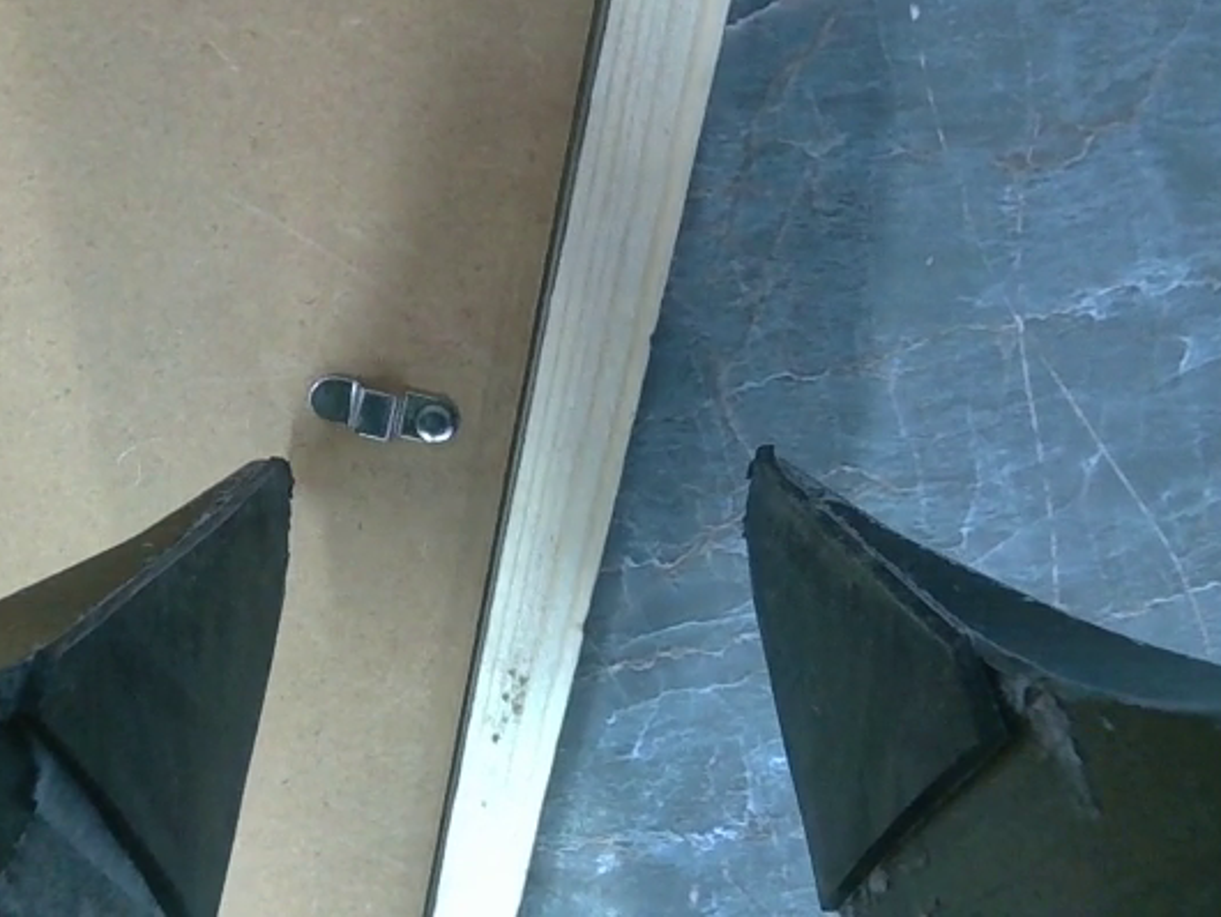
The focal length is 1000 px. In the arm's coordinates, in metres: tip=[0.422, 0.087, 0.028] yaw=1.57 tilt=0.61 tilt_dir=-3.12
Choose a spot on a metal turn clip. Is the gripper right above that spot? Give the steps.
Metal turn clip: pixel (385, 411)
Where the gripper would land: (516, 479)
Error right in the image ≈ -0.020 m
Error up in the image ≈ 0.009 m
Image right, in the arm's axes = (cos(yaw), sin(yaw)) = (cos(1.57), sin(1.57)) = (0.001, 1.000)
Image up, in the arm's axes = (-sin(yaw), cos(yaw)) = (-1.000, 0.001)
Move = error right · image right + error up · image up = -0.020 · (0.001, 1.000) + 0.009 · (-1.000, 0.001) = (-0.009, -0.020) m
Goal = tip + move = (0.422, 0.087) + (-0.009, -0.020) = (0.413, 0.067) m
Distance to move = √((-0.009)² + (-0.020)²) = 0.022 m
Lined up (within 0.02 m)? 0.022 ≥ 0.02, so no
